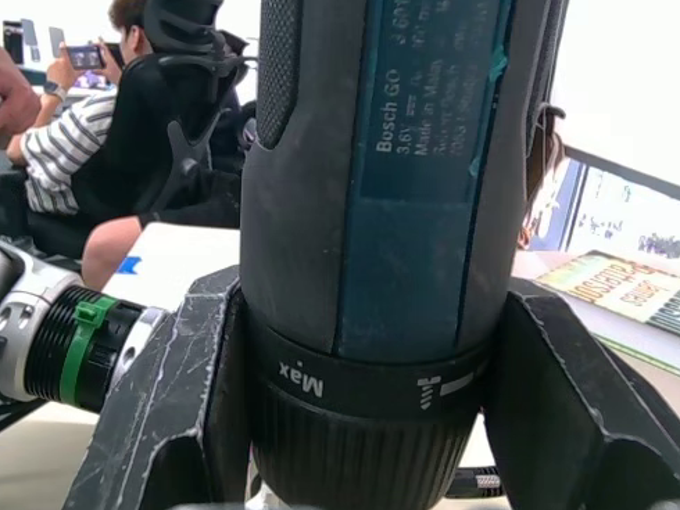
<question>Any idea how far the spot at (272, 60) is from the seated person at (86, 142)? Report lengths in mm. Number only.</question>
<answer>1390</answer>
<question>What is the distance between the camera and the spot at (274, 366)? Report lengths in mm. Number only.</question>
<answer>73</answer>
<question>How far does the camera sit from the seated person at (86, 142)? Report lengths in mm. Number only.</question>
<answer>1287</answer>
<question>quick q: the spot at (353, 344) under 200 millimeters from the cam? True or false?</question>
<answer>True</answer>
<question>What's the length of the vector from the spot at (307, 273) to the spot at (466, 381)? Report lengths in mm. Number only.</question>
<answer>28</answer>
<question>what is distance between the spot at (274, 366) and the spot at (584, 348)
Report lengths in mm. Number only.</question>
<answer>39</answer>
